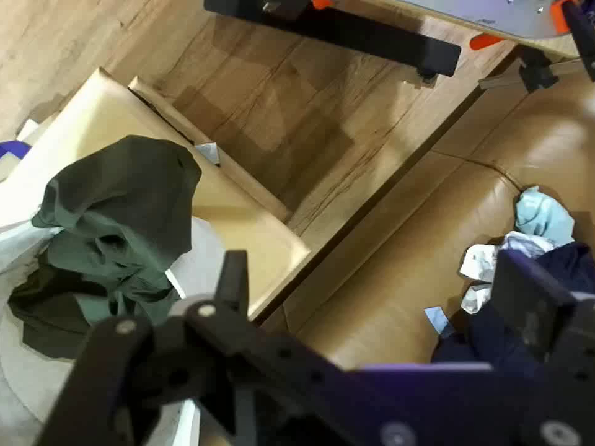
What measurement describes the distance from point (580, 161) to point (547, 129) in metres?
0.09

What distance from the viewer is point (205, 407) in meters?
0.11

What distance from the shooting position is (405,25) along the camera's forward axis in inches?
47.10

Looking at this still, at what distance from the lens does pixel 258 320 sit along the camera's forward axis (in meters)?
1.37

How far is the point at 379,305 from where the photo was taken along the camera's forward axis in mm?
955

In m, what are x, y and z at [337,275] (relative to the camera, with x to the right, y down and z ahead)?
(0.098, 0.131, 1.122)

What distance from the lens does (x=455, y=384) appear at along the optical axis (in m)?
0.09

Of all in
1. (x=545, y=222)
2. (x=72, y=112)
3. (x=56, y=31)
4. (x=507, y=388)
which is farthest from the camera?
(x=56, y=31)

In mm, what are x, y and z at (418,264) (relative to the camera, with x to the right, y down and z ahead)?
(249, 85, 939)

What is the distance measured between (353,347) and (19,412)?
0.61m

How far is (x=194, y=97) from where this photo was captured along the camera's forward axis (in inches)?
48.07

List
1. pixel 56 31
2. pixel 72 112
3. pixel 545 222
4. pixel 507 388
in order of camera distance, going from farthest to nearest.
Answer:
pixel 56 31
pixel 545 222
pixel 72 112
pixel 507 388

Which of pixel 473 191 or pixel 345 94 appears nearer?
pixel 473 191

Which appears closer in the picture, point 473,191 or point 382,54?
point 473,191

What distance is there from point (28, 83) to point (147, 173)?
0.88m

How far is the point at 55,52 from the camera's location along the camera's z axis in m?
1.15

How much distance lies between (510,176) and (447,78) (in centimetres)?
49.6

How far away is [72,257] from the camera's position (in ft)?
2.07

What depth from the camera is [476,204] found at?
924 millimetres

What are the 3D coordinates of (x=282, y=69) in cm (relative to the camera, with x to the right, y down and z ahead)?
(-4.2, -41.6, 123.4)

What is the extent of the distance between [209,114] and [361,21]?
46.1 cm

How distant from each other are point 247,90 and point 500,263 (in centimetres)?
116.0

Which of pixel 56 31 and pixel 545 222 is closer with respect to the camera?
pixel 545 222
